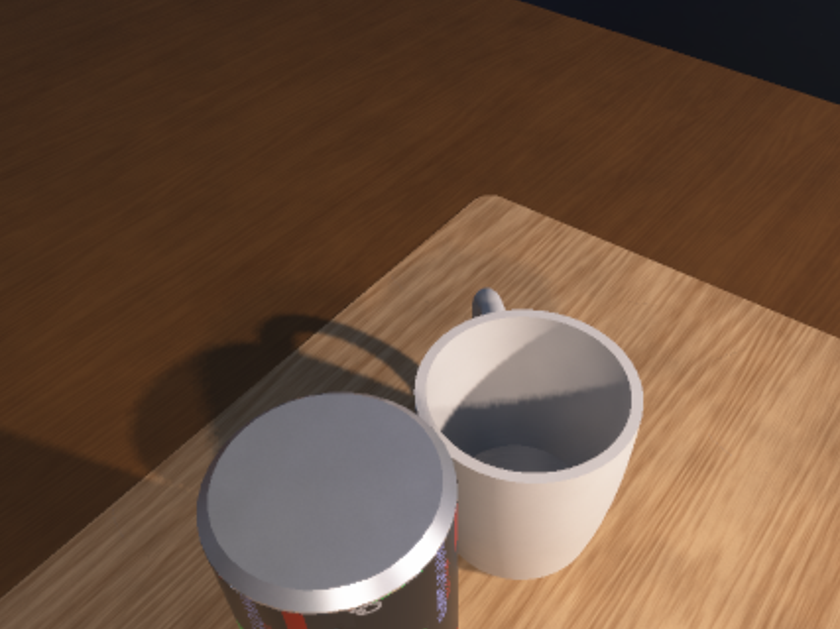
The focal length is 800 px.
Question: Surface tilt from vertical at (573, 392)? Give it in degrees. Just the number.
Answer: 4

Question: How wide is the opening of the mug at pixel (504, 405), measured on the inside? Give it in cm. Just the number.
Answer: 7.4

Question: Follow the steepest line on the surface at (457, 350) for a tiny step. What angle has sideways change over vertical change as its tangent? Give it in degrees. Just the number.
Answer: 2

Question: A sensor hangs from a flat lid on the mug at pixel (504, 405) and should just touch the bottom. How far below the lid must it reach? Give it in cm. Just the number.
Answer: 7.5

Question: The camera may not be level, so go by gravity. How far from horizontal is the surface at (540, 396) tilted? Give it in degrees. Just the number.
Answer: 84

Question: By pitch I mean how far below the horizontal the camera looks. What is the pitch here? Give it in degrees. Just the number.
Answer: 44

